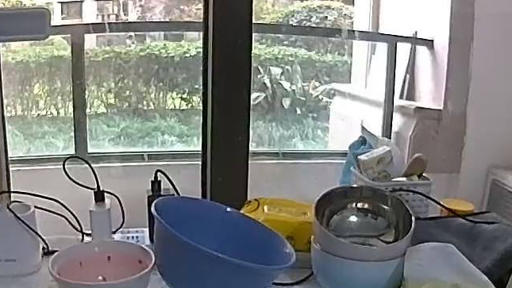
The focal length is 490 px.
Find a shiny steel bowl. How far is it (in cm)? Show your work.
Position in the image: (359, 223)
Opposite edges: (313, 223), (413, 223)
Apparent span = 413 - 313 = 100 px
Physical span ≈ 11.6 cm
Distance = focal length × physical span / apparent span = 490 × 11.6 / 100 = 56.8 cm
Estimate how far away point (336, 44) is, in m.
2.174
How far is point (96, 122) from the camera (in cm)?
215.2
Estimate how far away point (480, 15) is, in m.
2.008
